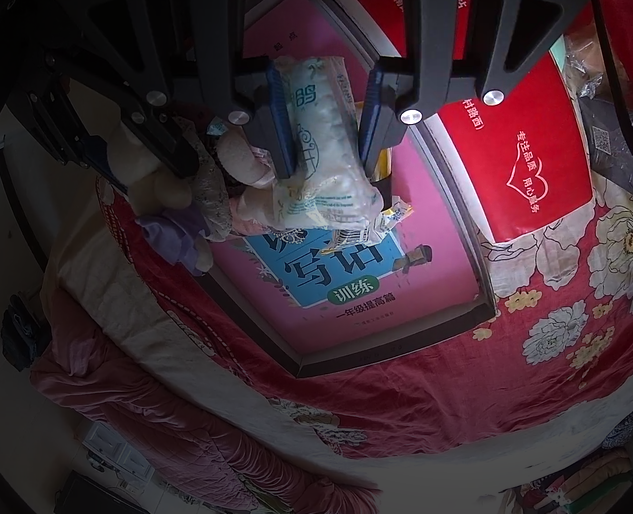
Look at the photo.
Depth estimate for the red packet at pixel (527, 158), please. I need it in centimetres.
Approx. 9.1 cm.
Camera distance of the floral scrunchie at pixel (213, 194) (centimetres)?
Approx. 17.4 cm.
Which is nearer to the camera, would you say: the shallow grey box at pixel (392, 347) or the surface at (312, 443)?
The shallow grey box at pixel (392, 347).
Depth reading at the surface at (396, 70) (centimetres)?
Approx. 6.0 cm.
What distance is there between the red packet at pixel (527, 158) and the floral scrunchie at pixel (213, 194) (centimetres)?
Approx. 18.4 cm.
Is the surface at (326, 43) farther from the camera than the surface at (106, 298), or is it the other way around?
The surface at (106, 298).
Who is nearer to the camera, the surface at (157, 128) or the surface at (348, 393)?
The surface at (157, 128).
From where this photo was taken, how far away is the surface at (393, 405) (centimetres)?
Approx. 33.4 cm.
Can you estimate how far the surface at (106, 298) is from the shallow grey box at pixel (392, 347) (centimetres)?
Approx. 46.2 cm.
